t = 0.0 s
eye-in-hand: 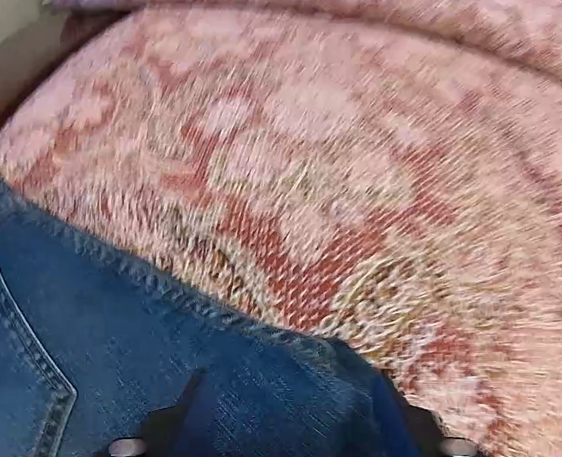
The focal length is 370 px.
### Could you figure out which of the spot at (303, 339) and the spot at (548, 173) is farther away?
spot at (548, 173)

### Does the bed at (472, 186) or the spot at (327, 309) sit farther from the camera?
bed at (472, 186)

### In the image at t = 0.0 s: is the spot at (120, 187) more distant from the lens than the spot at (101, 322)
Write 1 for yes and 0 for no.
1

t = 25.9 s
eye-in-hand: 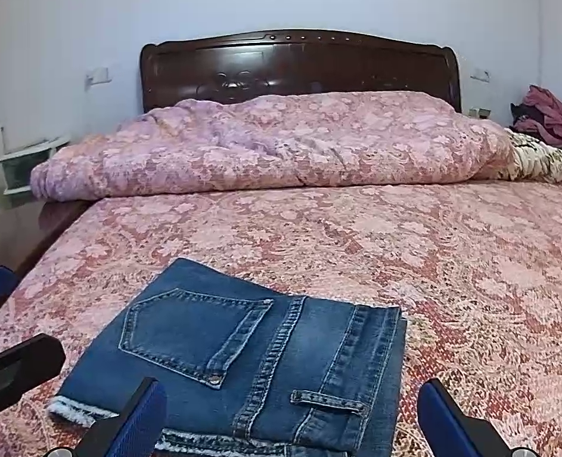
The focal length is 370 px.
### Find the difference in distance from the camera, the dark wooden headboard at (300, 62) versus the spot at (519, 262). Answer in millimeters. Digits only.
1374

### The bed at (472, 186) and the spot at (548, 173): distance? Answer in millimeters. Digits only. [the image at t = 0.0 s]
106

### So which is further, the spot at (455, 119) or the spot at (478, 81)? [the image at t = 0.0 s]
spot at (478, 81)

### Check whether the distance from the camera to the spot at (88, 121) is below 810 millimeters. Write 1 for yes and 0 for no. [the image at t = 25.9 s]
0

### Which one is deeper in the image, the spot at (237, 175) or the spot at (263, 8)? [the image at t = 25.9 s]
spot at (263, 8)

